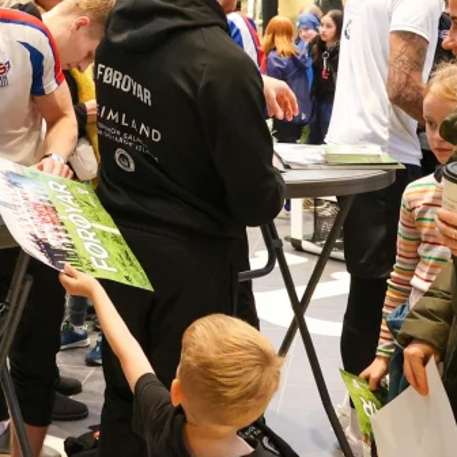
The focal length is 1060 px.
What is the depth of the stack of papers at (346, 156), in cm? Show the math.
Edge pixels: (276, 156), (391, 157)
Real size ≈ 33.6 cm
Size in the image = √((391 - 276)² + (157 - 156)²) = 115 px
Distance = focal length × real size / size in the image = 1060 × 33.6 / 115 = 309.7 cm
